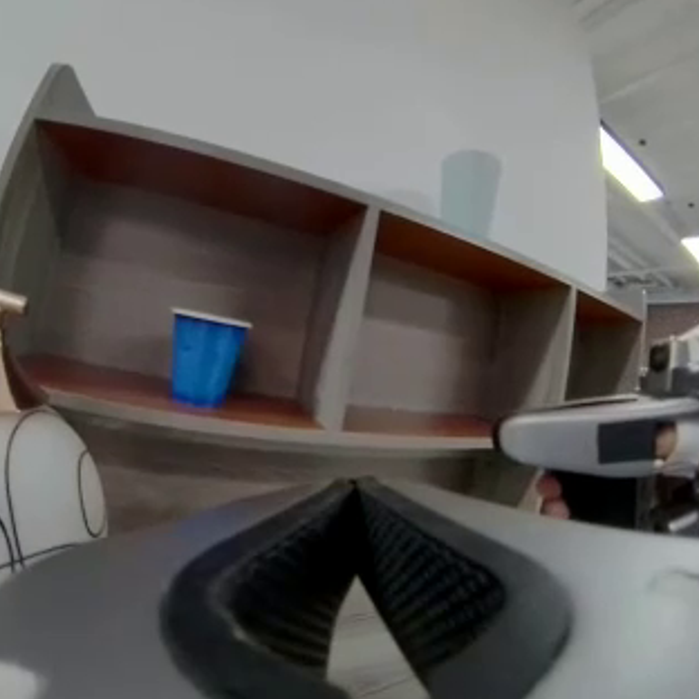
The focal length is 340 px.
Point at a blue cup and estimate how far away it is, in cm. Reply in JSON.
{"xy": [209, 355], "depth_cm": 26.9}
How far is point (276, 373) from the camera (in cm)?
39.4
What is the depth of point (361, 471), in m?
0.429
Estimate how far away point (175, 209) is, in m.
0.352
